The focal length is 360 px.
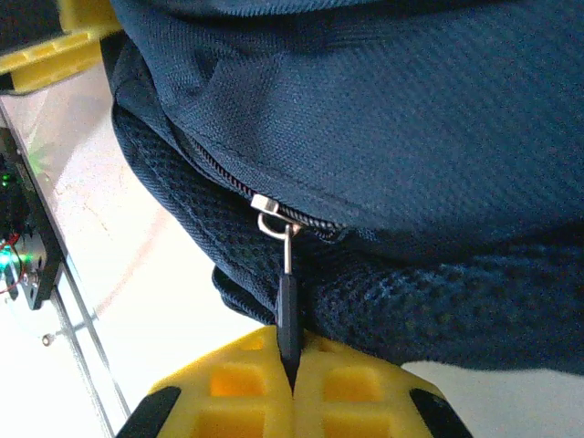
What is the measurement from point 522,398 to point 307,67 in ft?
0.292

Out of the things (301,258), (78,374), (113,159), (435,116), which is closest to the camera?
(435,116)

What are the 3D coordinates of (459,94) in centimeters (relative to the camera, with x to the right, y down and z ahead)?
(3.1, -2.3, 6.5)

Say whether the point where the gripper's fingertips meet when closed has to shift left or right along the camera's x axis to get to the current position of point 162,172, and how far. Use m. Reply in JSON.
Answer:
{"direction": "left", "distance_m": 0.043}

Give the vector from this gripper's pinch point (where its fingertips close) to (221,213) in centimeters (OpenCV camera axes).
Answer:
(-2.2, -3.5, 1.2)

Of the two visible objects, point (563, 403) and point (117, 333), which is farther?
point (117, 333)

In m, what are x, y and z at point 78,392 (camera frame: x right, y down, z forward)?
(-0.150, 0.123, 0.251)

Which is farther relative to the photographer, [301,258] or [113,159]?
[113,159]

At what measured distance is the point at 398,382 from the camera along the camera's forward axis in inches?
2.57

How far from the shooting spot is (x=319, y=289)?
0.286 feet

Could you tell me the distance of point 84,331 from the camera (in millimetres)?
246

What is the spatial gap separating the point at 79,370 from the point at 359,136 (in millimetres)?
270

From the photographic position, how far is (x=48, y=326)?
0.959ft

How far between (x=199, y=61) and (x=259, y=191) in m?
0.037

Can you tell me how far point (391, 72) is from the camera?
0.231 feet

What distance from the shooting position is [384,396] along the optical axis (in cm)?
6.2

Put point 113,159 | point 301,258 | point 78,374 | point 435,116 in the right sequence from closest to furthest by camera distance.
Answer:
point 435,116 < point 301,258 < point 113,159 < point 78,374

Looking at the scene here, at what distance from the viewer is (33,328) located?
1.051 ft

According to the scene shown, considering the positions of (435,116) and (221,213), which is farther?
(221,213)

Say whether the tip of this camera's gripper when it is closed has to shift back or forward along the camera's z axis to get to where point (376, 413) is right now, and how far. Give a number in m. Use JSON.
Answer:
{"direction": "back", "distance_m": 0.036}

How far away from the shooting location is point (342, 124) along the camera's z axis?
7.5 centimetres

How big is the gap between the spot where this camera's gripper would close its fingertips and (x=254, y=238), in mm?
31

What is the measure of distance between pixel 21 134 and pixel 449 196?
0.400 m

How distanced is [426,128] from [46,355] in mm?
353

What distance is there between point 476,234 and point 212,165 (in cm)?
6.8

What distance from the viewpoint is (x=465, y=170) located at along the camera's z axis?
67 millimetres

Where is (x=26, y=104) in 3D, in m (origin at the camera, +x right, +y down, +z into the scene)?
(-0.242, -0.105, 0.325)
